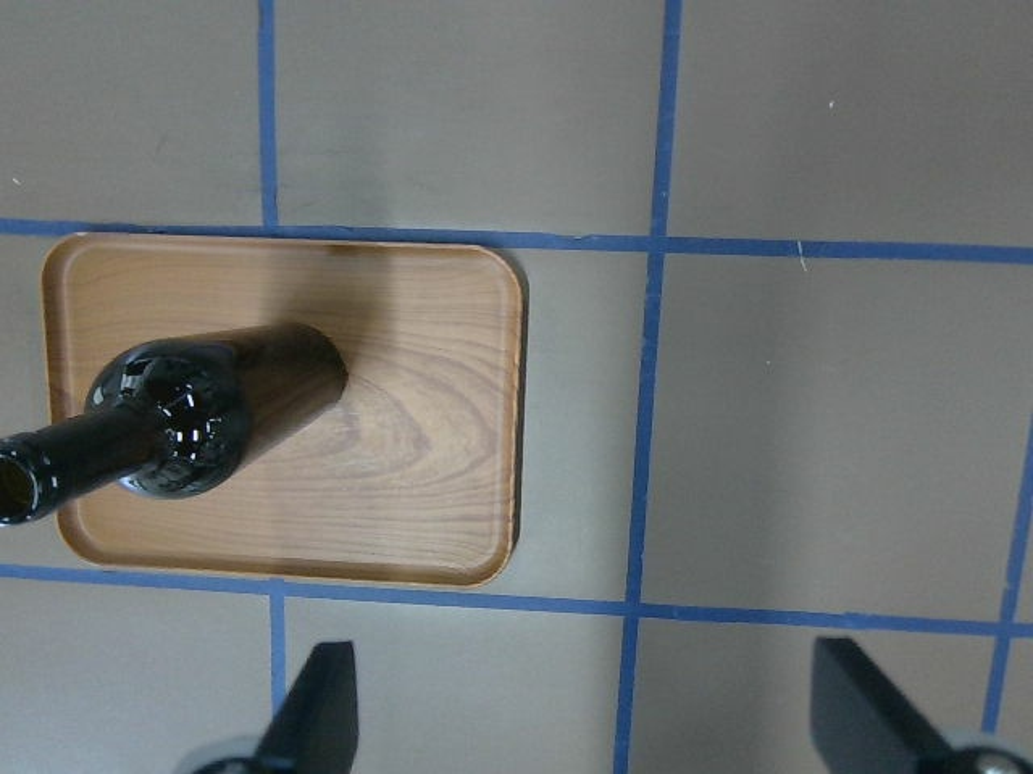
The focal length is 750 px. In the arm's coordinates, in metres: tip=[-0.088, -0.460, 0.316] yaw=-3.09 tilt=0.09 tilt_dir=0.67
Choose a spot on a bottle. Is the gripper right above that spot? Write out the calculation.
Bottle: pixel (196, 420)
Spot straight below the gripper: (576, 401)
Gap right in the image ≈ -0.160 m
Gap up in the image ≈ 0.021 m, ignoring height (the point only appears below the landing spot because of the viewpoint)
Image right, in the arm's axes = (cos(yaw), sin(yaw)) = (cos(-3.09), sin(-3.09)) = (-0.999, -0.052)
Image up, in the arm's axes = (-sin(yaw), cos(yaw)) = (0.052, -0.999)
Move = gap right · image right + gap up · image up = -0.160 · (-0.999, -0.052) + 0.021 · (0.052, -0.999) = (0.161, -0.013) m
New position = tip + move = (-0.088, -0.460) + (0.161, -0.013) = (0.073, -0.473) m
Length of the move = √(0.161² + (-0.013)²) = 0.162 m
Lined up (within 0.02 m)? 0.162 ≥ 0.02, so no
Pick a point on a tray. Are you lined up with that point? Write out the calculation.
Tray: pixel (438, 468)
Spot straight below the gripper: (576, 401)
Gap right in the image ≈ -0.089 m
Gap up in the image ≈ -0.044 m
Image right, in the arm's axes = (cos(yaw), sin(yaw)) = (cos(-3.09), sin(-3.09)) = (-0.999, -0.052)
Image up, in the arm's axes = (-sin(yaw), cos(yaw)) = (0.052, -0.999)
Move = gap right · image right + gap up · image up = -0.089 · (-0.999, -0.052) + (-0.044) · (0.052, -0.999) = (0.087, 0.049) m
New position = tip + move = (-0.088, -0.460) + (0.087, 0.049) = (-0.001, -0.411) m
Length of the move = √(0.087² + 0.049²) = 0.100 m
Lined up (within 0.02 m)? 0.100 ≥ 0.02, so no
